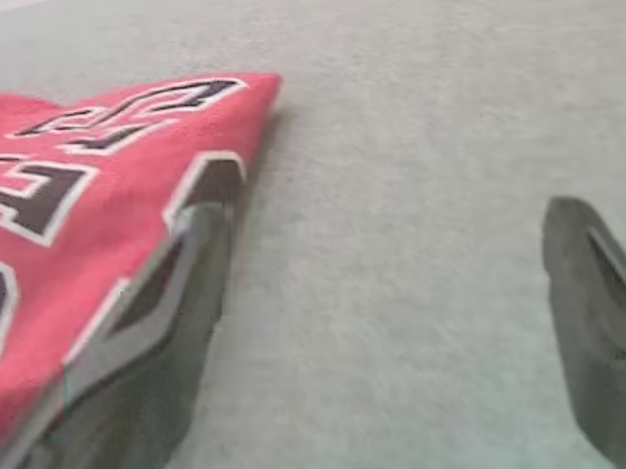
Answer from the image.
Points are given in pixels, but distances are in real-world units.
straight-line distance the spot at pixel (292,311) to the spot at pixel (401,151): 0.056 m
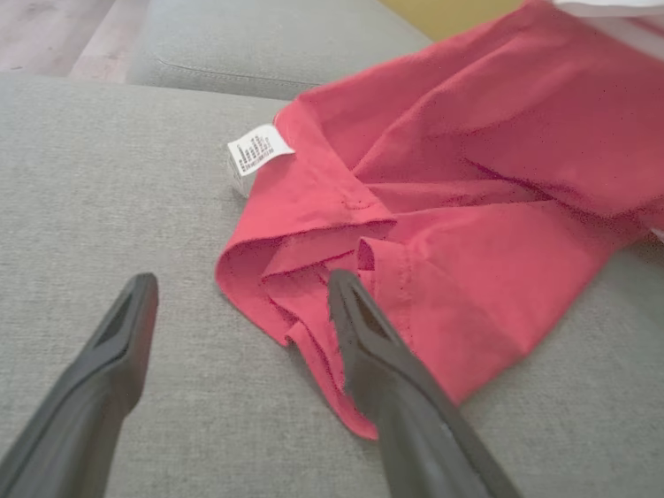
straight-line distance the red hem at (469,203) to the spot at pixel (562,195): 0.065 m
